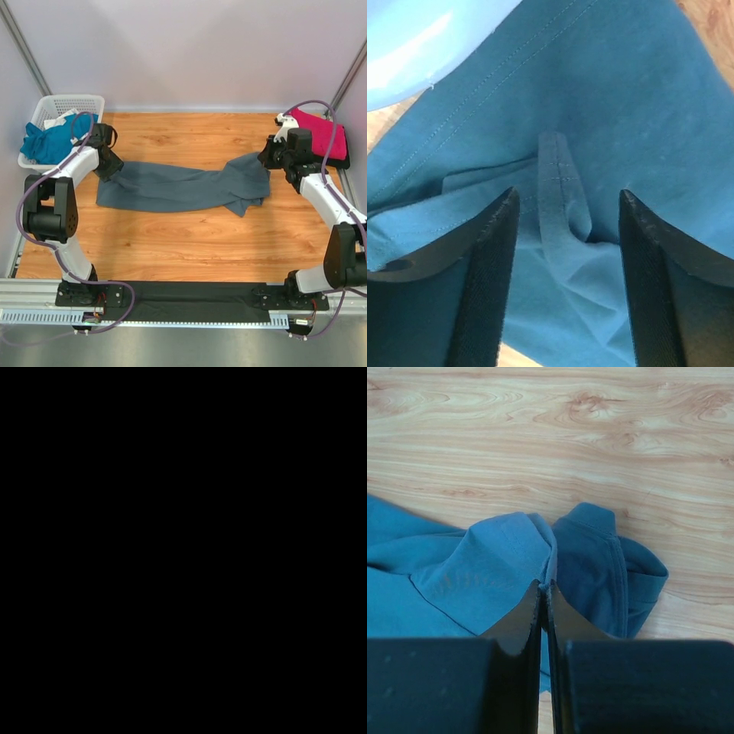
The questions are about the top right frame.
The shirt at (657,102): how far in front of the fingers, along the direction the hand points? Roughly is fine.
2 in in the pointing direction.
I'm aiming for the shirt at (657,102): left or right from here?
right
